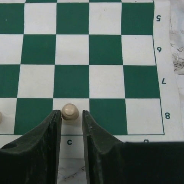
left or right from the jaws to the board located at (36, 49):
left
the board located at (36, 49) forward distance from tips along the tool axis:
7 cm
